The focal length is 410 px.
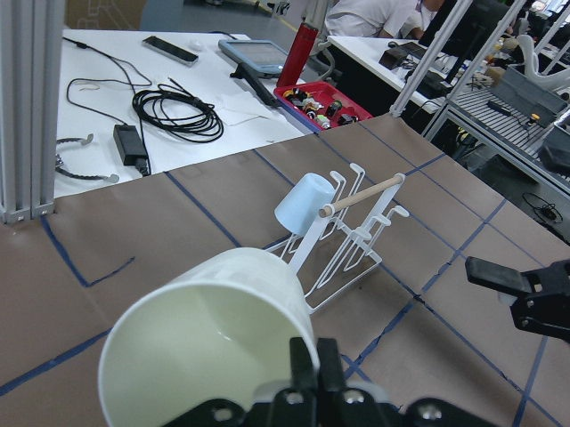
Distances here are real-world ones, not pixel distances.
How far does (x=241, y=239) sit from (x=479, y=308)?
510 mm

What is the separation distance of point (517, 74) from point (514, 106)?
0.555 feet

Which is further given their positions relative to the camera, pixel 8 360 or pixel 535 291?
pixel 8 360

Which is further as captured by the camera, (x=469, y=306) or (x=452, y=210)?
(x=452, y=210)

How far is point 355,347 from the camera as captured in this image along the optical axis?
649mm

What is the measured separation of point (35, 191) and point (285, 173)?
0.505 m

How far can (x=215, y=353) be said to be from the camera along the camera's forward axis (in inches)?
8.13

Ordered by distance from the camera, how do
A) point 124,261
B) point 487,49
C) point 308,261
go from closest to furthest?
point 124,261
point 308,261
point 487,49

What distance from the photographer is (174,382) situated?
7.20 inches

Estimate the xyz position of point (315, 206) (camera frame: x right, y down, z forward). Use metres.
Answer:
(0.044, -0.013, 0.638)

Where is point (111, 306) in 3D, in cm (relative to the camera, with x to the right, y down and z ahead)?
(-23.0, 12.0, 54.1)

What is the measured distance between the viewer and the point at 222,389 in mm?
195

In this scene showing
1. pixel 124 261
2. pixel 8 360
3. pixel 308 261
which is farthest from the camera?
pixel 308 261

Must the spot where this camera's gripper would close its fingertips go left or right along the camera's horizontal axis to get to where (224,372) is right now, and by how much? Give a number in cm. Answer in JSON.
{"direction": "left", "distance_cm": 4.3}

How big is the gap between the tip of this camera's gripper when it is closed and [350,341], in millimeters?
521

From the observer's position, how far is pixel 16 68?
0.432 m

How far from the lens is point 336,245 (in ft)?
2.662

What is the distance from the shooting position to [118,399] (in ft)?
0.517

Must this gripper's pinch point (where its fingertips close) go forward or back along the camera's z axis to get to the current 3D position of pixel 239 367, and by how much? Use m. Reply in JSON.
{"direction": "forward", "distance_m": 0.048}

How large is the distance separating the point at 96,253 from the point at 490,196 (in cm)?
113.5

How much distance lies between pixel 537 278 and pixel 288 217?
1.304 ft

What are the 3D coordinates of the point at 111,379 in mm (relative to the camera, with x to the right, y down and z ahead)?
(-67, 63, 157)

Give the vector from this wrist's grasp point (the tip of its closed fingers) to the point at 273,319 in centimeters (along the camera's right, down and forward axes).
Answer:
(-1.9, -0.3, 5.4)

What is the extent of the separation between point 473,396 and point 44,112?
2.446ft

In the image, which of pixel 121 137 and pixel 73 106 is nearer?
pixel 121 137

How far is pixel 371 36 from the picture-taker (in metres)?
2.630

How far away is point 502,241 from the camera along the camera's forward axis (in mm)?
1092
